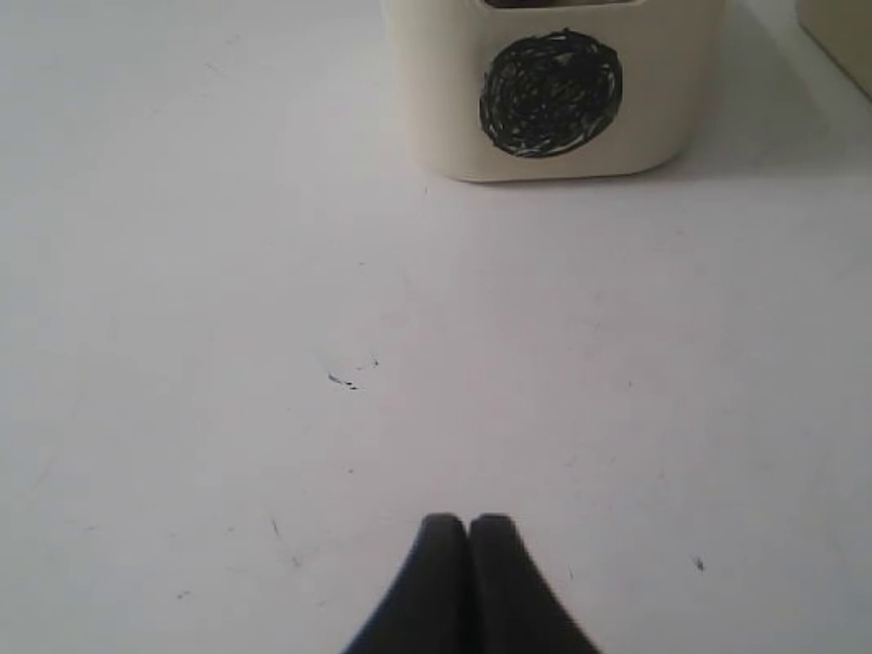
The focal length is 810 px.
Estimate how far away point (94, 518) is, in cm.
27.9
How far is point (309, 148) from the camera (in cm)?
46.4
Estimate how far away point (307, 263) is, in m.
0.384
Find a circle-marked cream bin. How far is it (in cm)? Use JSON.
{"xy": [565, 89], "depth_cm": 38.2}
